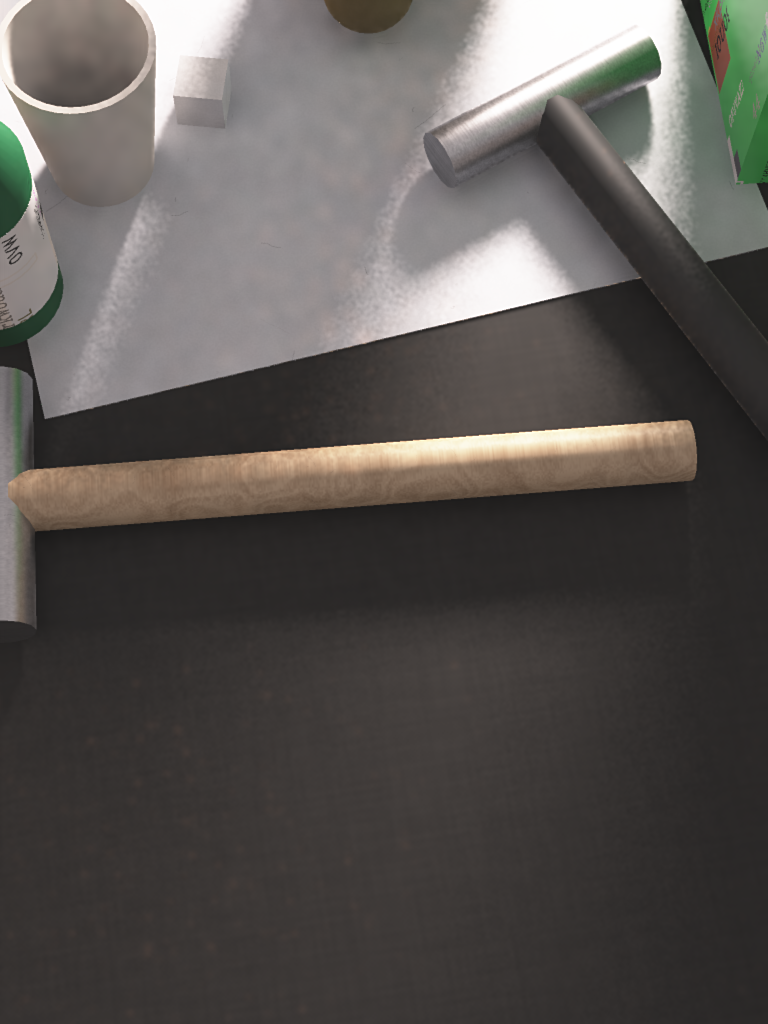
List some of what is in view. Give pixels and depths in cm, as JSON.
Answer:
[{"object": "hammer", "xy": [612, 194], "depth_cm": 76.6}, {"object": "cup", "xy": [81, 74], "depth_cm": 77.4}]

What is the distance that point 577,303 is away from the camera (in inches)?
30.48

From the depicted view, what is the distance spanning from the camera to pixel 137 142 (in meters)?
0.751

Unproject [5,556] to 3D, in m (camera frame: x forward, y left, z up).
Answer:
(0.698, 0.148, -0.017)

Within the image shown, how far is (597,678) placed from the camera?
71.0 cm

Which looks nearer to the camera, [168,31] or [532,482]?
[532,482]

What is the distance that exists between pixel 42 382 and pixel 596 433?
234 millimetres

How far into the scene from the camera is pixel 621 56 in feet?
2.596

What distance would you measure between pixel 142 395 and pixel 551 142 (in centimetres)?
21.0

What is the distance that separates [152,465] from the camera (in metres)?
0.717

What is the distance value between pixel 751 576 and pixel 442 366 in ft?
0.514

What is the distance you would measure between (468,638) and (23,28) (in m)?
0.310

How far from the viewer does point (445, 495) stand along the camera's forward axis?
72.3 centimetres

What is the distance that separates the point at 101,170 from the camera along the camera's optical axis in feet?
2.481

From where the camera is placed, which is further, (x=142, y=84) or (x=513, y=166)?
(x=513, y=166)

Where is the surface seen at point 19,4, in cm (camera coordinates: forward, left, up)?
(72.7, 14.9, 20.7)

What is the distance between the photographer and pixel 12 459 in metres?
0.716

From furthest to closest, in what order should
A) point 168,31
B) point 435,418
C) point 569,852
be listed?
point 168,31 → point 435,418 → point 569,852
